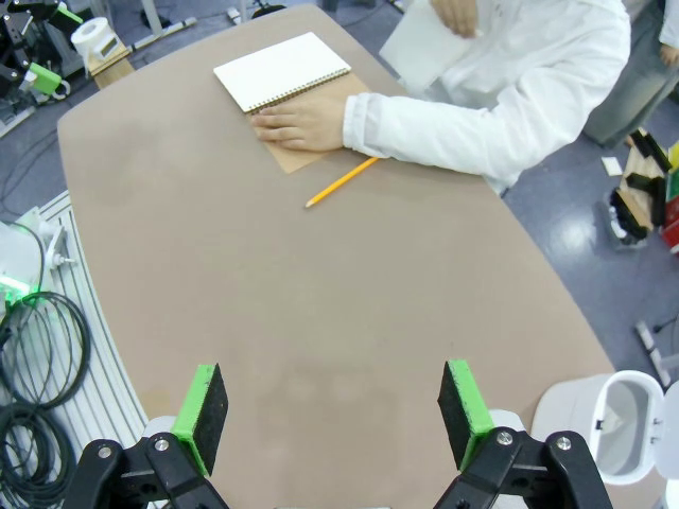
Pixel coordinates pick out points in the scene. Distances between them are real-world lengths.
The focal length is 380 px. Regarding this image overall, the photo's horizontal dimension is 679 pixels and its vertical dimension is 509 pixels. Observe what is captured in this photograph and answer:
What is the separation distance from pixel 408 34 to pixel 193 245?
0.516 metres

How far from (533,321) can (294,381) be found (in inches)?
13.30

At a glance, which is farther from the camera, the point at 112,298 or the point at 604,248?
the point at 604,248

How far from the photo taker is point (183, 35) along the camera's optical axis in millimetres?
1888

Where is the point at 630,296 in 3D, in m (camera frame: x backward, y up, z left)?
(-1.486, -0.158, -1.400)

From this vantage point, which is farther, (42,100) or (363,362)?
(42,100)

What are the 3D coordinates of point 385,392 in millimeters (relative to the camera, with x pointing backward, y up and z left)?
(-457, -159, -56)

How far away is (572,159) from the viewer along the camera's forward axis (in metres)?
1.730

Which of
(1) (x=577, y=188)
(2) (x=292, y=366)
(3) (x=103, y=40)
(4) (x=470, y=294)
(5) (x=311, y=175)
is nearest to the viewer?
(2) (x=292, y=366)

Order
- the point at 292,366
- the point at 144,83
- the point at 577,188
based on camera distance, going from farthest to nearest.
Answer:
the point at 577,188, the point at 144,83, the point at 292,366

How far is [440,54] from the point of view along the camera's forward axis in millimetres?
574

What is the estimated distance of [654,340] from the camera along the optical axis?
1.422m

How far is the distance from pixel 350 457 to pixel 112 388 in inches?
16.97

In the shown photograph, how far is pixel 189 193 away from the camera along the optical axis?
53.5 cm

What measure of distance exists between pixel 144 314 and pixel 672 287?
90.14 inches

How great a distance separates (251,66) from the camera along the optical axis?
0.622 m

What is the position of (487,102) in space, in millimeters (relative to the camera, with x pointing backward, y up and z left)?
(-569, 267, -243)

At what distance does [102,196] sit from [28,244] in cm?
26.9

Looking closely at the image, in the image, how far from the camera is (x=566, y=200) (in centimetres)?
163.5

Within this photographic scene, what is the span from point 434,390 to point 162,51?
227.1 cm

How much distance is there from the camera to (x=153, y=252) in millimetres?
501

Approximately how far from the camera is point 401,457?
429 millimetres
